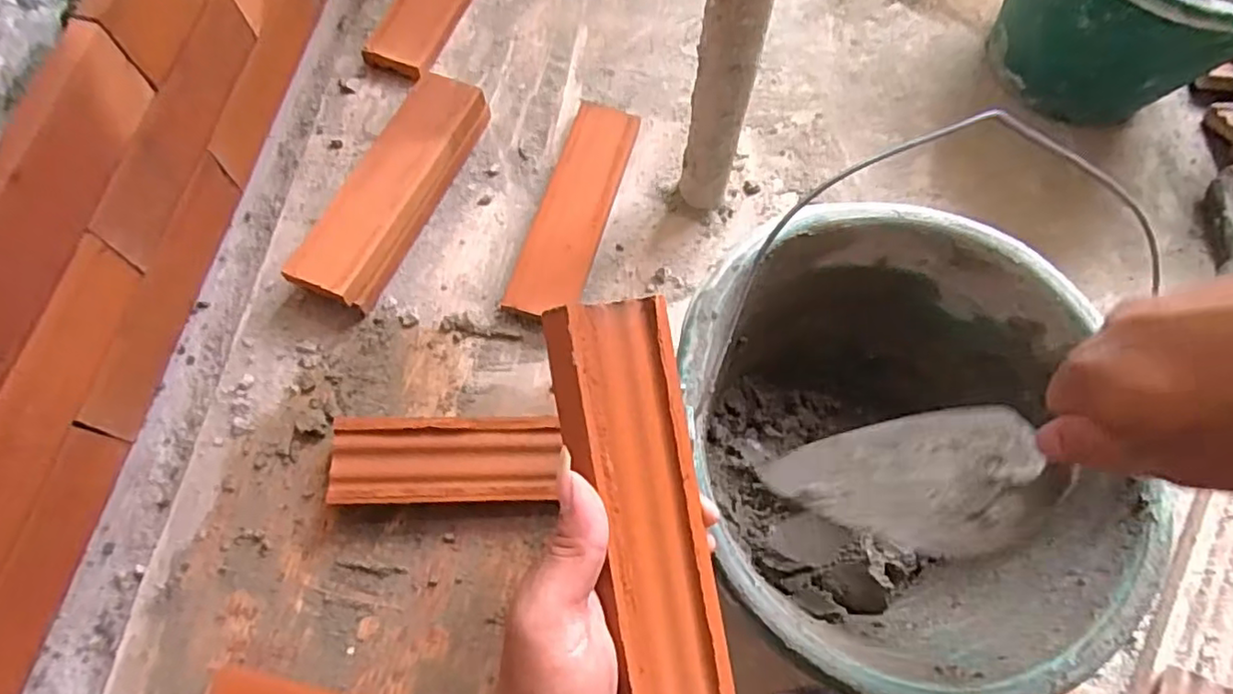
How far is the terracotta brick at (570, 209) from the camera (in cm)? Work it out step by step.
Endpoints: (614, 108), (533, 316)
Real size ≈ 19.8 cm
Apparent size = √((614 − 533)² + (316 − 108)²) = 223 px
Focal length ≈ 640 px
Depth = focal length × real size ÷ apparent size = 640 × 19.8 ÷ 223 = 56.8 cm
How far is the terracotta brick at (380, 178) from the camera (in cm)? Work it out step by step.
Endpoints: (464, 82), (323, 294)
Real size ≈ 21.9 cm
Apparent size = √((464 − 323)² + (294 − 82)²) = 255 px
Depth = focal length × real size ÷ apparent size = 640 × 21.9 ÷ 255 = 55.0 cm
